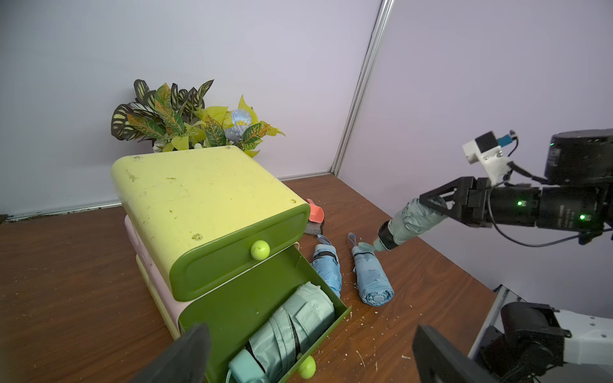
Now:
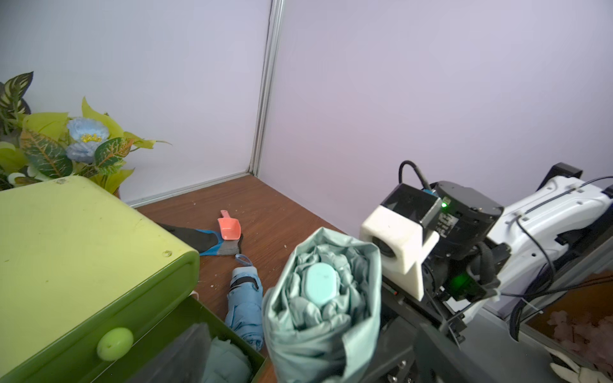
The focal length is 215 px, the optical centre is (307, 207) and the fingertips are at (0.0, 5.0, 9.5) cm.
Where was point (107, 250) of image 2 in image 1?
[258, 190]
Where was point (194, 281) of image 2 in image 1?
[302, 231]
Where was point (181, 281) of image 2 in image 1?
[296, 226]
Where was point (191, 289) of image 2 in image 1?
[299, 237]
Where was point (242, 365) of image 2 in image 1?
[328, 307]
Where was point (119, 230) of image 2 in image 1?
[263, 180]
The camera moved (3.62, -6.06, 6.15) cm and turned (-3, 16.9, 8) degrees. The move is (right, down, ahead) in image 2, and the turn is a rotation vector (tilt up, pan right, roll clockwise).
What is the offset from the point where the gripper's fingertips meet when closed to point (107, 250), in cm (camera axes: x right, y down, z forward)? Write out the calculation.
In image 1: (258, 190)
Lens distortion: small
Without the rotation = (258, 190) rotated by (3, -16.9, -8) degrees = (181, 188)
Disparity in x = 181 - 107 = 74 px
Pixels from centre = 181 - 307 = -126 px
Depth = (focal length * move right - pixels from centre * move ahead) / disparity = (215 * 3.62 - (-126) * 6.15) / 74 = (778.3 - (-774.9)) / 74 = 1553.2 / 74 = 21.0 cm
Right of the camera: about -19.6 cm
Down from the camera: about 3.7 cm
From the fingertips = (right, down, depth) - fingertips = (-19.6, 3.7, 21.0) - (0.0, 5.0, 9.5) = (-19.6, -1.3, 11.5) cm
Between the fingers? no
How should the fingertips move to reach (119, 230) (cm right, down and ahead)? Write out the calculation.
In image 1: (263, 180)
Lens distortion: small
Without the rotation = (263, 180) rotated by (3, -16.9, -8) degrees = (185, 177)
Disparity in x = 185 - 119 = 66 px
Pixels from centre = 185 - 307 = -122 px
Depth = (focal length * move right - pixels from centre * move ahead) / disparity = (215 * 3.62 - (-122) * 6.15) / 66 = (778.3 - (-750.3)) / 66 = 1528.6 / 66 = 23.2 cm
Right of the camera: about -20.3 cm
Down from the camera: about 2.2 cm
From the fingertips = (right, down, depth) - fingertips = (-20.3, 2.2, 23.2) - (0.0, 5.0, 9.5) = (-20.3, -2.8, 13.7) cm
Between the fingers? no
